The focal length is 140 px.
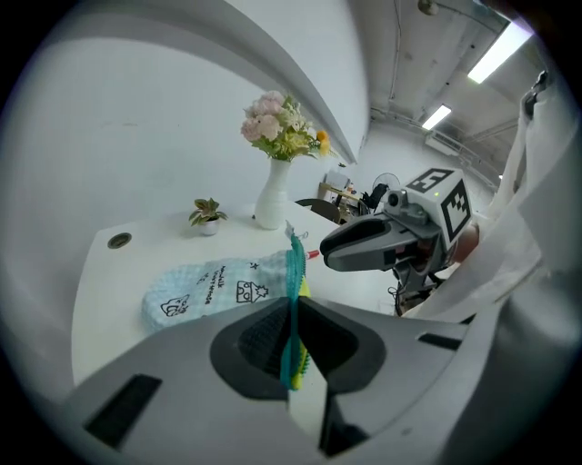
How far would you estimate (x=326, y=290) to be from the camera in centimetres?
26.1

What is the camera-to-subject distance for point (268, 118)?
195 mm

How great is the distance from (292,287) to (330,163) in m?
2.314

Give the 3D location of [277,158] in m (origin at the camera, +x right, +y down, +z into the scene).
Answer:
(-0.037, -0.191, 0.327)

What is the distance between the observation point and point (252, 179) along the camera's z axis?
2.557 ft

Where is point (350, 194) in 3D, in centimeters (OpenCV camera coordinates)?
(88.3, -56.9, 194.8)

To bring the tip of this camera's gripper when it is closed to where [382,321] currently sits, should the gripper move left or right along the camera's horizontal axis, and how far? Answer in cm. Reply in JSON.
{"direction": "right", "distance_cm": 4.0}

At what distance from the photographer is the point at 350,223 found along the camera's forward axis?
0.635ft

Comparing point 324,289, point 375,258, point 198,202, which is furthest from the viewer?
point 198,202

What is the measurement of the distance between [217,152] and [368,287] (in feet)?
2.446

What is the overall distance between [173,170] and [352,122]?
2234 millimetres

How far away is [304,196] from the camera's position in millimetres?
1657

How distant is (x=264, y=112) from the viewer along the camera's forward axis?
0.678ft

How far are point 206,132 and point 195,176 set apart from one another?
18.9 centimetres

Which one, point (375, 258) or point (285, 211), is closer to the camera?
point (375, 258)

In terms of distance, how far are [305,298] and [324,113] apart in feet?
4.721

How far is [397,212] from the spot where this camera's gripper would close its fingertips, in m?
0.154

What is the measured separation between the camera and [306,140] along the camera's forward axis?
1.015 ft

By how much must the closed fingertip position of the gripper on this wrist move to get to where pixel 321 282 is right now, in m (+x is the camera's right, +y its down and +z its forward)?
(0.054, 0.054, 0.166)

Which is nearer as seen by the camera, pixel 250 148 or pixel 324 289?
pixel 324 289

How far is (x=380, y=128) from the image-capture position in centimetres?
336.1

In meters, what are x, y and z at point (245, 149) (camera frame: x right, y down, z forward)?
(-0.242, -0.436, 0.636)

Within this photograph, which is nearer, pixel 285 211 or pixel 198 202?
pixel 198 202

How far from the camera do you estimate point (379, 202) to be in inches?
152.47

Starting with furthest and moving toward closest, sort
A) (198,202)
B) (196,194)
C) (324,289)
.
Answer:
(196,194) > (198,202) > (324,289)

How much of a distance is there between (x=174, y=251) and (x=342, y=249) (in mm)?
324

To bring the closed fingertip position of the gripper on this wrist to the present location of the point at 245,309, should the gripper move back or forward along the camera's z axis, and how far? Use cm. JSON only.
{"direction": "back", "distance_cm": 2.8}
